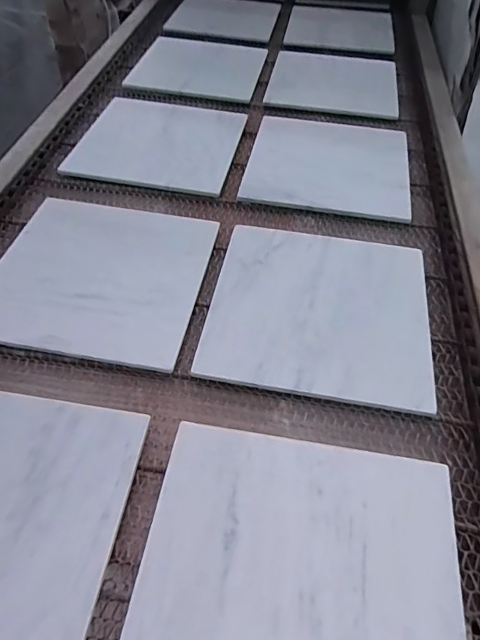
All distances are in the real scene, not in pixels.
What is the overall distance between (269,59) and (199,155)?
47.5 centimetres

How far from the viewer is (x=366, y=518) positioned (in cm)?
49.3

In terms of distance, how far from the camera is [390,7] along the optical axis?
1452mm

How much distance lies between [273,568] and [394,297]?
393 millimetres

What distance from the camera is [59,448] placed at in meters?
0.54

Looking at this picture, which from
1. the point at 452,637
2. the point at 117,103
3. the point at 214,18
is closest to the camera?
the point at 452,637

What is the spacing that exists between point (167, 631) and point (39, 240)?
56.4cm

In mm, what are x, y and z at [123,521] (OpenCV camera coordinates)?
(-122, 210, 505)

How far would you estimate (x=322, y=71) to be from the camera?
1179 millimetres

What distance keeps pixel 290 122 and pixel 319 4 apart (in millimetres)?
725

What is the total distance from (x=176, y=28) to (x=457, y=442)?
129.2 centimetres

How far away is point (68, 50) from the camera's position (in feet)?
7.13

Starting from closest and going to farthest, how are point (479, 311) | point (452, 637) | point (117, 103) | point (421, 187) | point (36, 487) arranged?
point (452, 637), point (36, 487), point (479, 311), point (421, 187), point (117, 103)

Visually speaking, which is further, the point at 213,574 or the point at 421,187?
the point at 421,187

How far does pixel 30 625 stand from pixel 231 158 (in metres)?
0.78

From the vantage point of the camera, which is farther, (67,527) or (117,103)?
(117,103)

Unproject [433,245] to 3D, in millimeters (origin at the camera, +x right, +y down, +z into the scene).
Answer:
(315, -121, 786)

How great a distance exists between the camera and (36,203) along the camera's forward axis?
0.82 metres

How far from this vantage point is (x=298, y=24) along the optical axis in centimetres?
137.6

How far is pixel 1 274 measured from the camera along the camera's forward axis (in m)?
0.70

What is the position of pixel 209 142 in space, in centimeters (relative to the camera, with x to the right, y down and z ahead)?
(-5.9, -34.7, 94.6)

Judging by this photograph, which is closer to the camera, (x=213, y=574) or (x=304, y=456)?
(x=213, y=574)

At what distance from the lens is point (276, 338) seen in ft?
2.12
